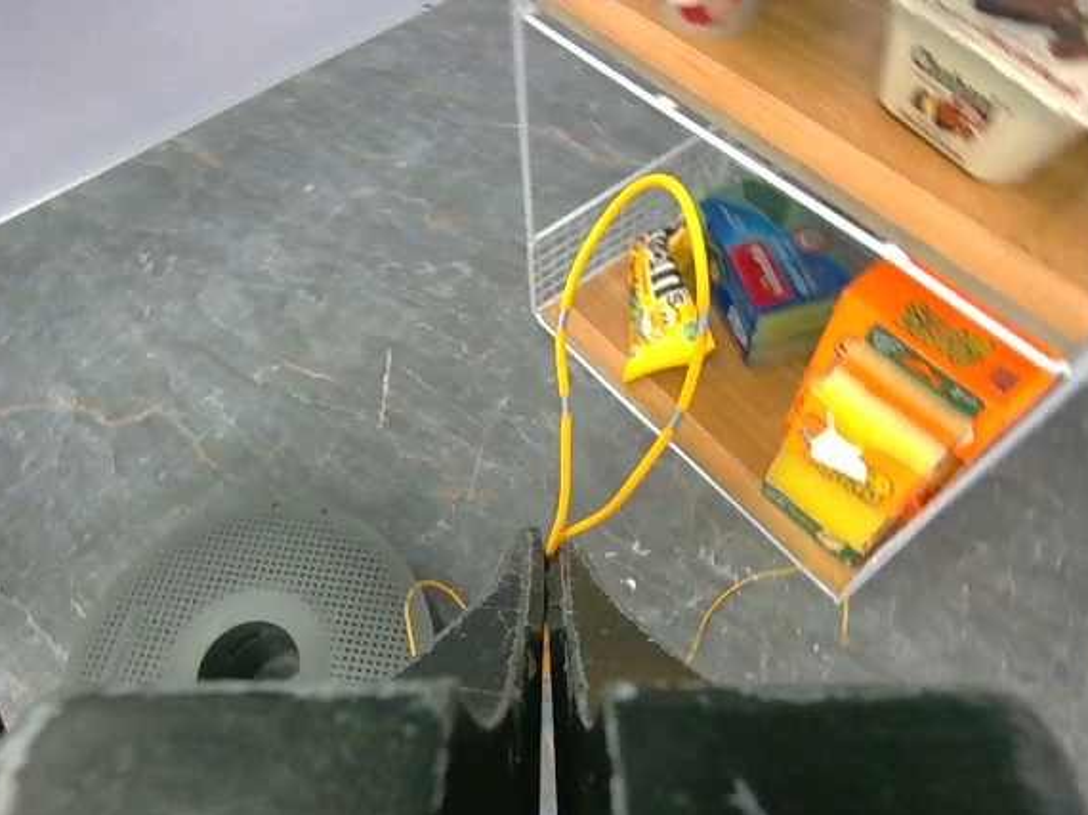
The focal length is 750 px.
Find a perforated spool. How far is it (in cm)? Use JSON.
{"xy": [306, 571], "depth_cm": 41.5}
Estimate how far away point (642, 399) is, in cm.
52.6
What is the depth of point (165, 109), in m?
0.719
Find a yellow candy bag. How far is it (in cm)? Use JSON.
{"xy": [659, 256], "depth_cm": 53.1}
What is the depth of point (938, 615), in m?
0.456
